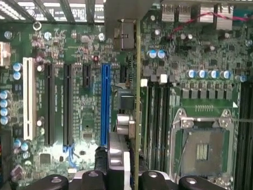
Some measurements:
What's the camera depth reading for the open processor socket near (204,145)?
The camera is 0.266 metres from the open processor socket near (204,145).

Compute the depth of the surface at (68,52) in camera coordinates.
It's 0.232 metres away.

Is the surface at (63,132) located more distant from the camera compared to the surface at (143,179)? Reply YES or NO.
YES

Please tell me the depth of the surface at (241,63) as seen from the camera.
It's 0.264 metres away.

How far does the surface at (57,113) lie from the point of view of this shot?
Estimated at 0.236 metres.

distance from camera to the surface at (220,176)?
Roughly 0.272 metres.

How far off is the surface at (50,169) from whoever took this picture?
The camera is 0.241 metres from the surface at (50,169).

